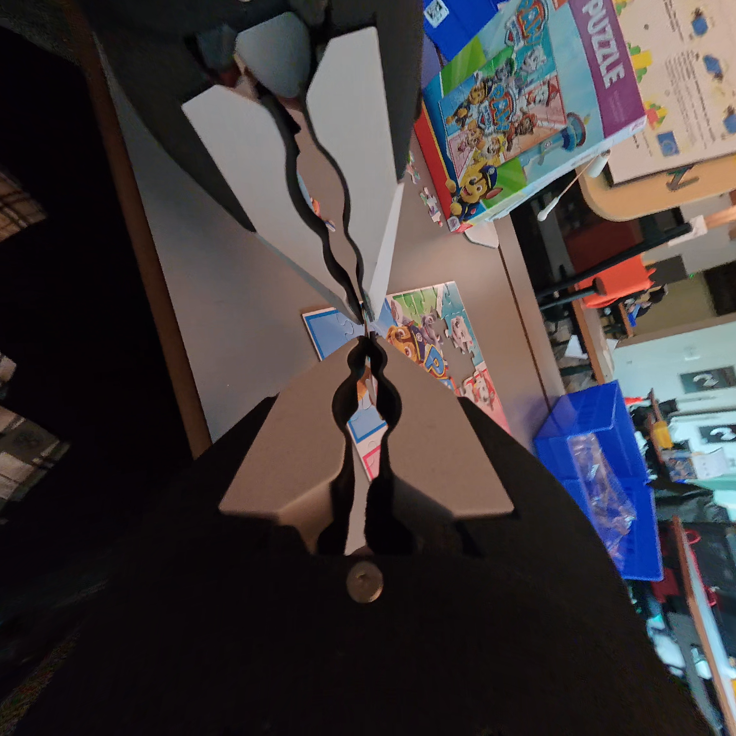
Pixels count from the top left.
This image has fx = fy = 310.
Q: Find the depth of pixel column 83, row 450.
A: 208 millimetres.
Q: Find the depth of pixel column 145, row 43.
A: 87 millimetres.
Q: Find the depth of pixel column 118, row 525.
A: 227 millimetres.
